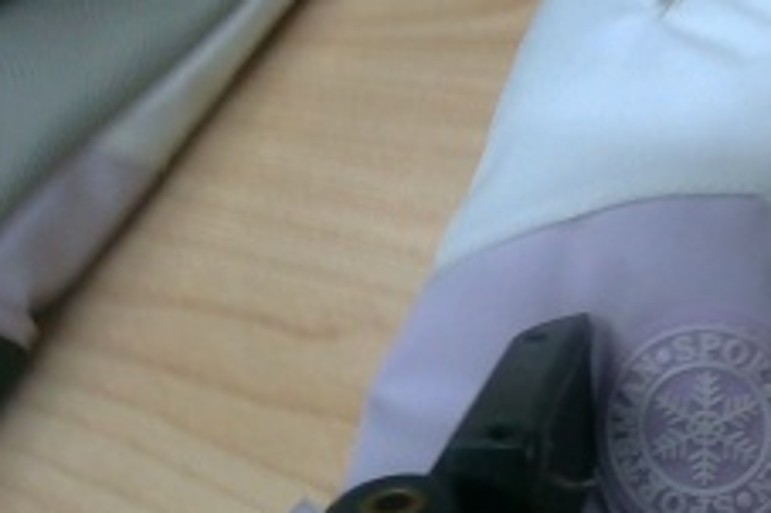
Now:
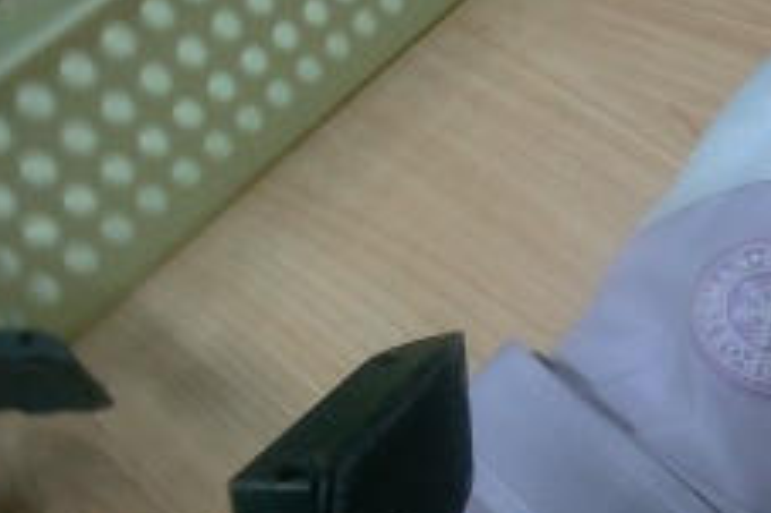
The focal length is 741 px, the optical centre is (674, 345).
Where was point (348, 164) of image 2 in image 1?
out of view
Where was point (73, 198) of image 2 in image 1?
out of view
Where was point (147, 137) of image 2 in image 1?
out of view
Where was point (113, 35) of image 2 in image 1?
out of view
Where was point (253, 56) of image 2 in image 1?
out of view
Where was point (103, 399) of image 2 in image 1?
out of view
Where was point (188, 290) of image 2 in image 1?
out of view
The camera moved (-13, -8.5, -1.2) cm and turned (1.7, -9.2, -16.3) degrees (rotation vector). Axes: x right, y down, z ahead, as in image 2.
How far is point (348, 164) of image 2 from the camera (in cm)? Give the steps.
Same point in image 1: out of view, so can't triangulate
Depth ≈ 28.8 cm
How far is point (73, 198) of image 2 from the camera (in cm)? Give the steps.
Same point in image 1: out of view, so can't triangulate
Depth ≈ 24.3 cm
